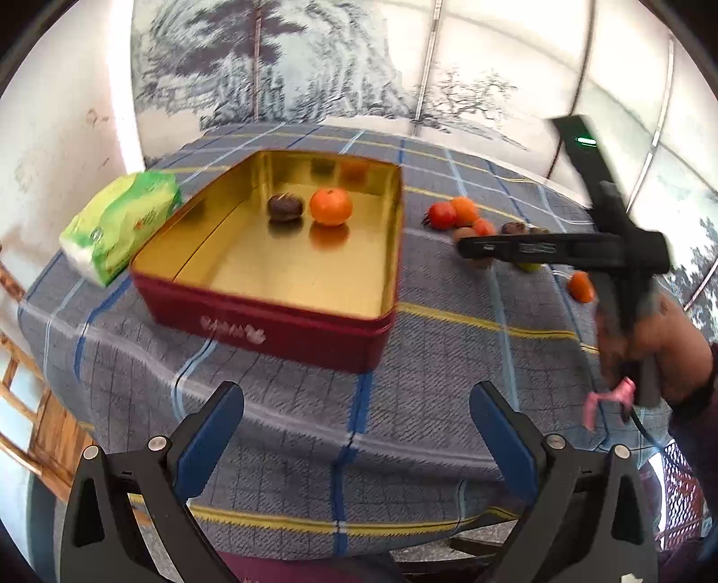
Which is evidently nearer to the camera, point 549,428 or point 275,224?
point 549,428

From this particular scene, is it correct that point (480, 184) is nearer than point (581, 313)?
No

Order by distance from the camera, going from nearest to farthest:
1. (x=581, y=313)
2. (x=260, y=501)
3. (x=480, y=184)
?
1. (x=260, y=501)
2. (x=581, y=313)
3. (x=480, y=184)

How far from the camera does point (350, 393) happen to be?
0.15 metres

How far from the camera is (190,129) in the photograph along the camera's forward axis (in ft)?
2.16

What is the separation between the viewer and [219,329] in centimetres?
15.3

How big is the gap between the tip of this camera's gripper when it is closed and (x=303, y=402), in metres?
0.04

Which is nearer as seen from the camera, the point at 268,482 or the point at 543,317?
the point at 268,482

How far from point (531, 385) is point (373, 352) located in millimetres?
125

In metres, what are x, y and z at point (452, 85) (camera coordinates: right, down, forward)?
(0.278, -0.643, 0.585)

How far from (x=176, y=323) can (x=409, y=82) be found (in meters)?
0.83

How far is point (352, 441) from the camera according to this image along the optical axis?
0.13 m

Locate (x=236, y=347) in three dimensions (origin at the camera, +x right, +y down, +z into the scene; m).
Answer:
(-0.077, 0.027, 0.165)

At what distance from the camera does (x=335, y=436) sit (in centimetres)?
13.6

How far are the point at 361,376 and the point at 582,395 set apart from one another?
0.19 metres

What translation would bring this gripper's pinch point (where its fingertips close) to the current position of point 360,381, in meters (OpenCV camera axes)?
(0.002, 0.011, 0.030)

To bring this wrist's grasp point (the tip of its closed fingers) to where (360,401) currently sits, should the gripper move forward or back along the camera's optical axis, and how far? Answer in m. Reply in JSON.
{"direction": "forward", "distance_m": 0.021}

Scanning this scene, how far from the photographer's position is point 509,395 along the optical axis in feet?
0.53

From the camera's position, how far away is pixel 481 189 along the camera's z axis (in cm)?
40.7

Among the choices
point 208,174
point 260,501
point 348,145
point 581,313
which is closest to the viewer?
point 260,501

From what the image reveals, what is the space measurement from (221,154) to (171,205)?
256mm

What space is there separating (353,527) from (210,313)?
0.492 feet

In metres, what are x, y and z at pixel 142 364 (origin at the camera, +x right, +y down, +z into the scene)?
(-0.142, 0.039, 0.139)

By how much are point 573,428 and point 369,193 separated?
0.32 m

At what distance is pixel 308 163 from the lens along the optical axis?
0.30 m

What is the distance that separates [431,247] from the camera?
26.4cm

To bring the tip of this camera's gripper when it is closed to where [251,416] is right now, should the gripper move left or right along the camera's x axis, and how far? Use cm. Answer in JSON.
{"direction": "left", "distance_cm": 5.7}
